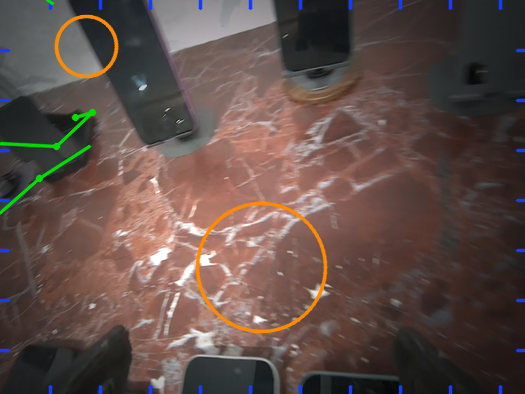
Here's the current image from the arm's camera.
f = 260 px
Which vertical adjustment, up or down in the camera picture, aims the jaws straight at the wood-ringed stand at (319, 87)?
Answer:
Going by the hand-eye camera, the hand must shift toward the wood-ringed stand at (319, 87) up.
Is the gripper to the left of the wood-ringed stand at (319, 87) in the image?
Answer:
Yep.
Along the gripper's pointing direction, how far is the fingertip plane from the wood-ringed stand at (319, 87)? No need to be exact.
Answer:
Moving straight along its axis, the tool tip reaches the level of the wood-ringed stand at (319, 87) after 26 centimetres.
